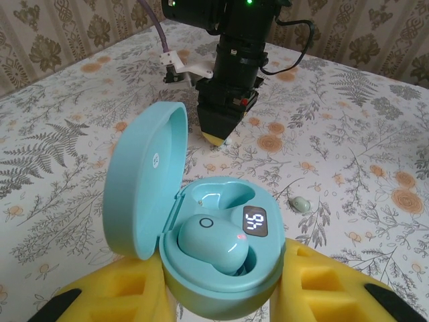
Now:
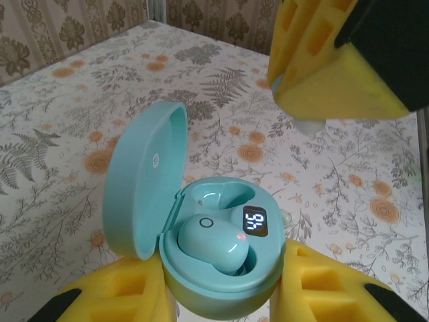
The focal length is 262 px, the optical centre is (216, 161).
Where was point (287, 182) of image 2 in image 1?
[306, 171]
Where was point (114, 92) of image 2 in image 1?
[138, 85]
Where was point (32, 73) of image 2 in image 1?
[63, 69]
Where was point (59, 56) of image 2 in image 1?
[87, 53]
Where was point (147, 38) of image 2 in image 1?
[169, 34]
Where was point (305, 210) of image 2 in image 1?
[324, 198]
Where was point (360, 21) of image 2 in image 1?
moved
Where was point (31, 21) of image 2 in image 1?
[63, 19]
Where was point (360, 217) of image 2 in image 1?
[380, 206]
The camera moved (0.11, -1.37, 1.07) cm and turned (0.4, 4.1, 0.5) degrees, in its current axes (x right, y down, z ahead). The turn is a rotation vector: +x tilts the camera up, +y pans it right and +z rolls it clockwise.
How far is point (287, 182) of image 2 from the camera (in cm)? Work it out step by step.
In image 1: (306, 171)
Lens distortion: small
Corrected for the turn = (306, 171) rotated by (-0.4, -4.1, -0.5) degrees = (286, 172)
Parallax in y = 172 - 182 = -10 px
Pixels from centre = 172 - 161 = 11 px
Depth = (focal length * move down - pixels from centre * move ahead) / parallax = (262 * (-1.37) - 11 * 1.07) / (-10) = (-358.94 - 11.77) / (-10) = -370.71 / (-10) = 37.1 cm
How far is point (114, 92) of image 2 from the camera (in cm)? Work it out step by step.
In image 1: (138, 85)
Lens distortion: small
Corrected for the turn = (138, 85) rotated by (-0.4, -4.1, -0.5) degrees = (117, 86)
Parallax in y = 86 - 92 = -6 px, too small to triangulate
Estimated depth ≈ 48.4 cm
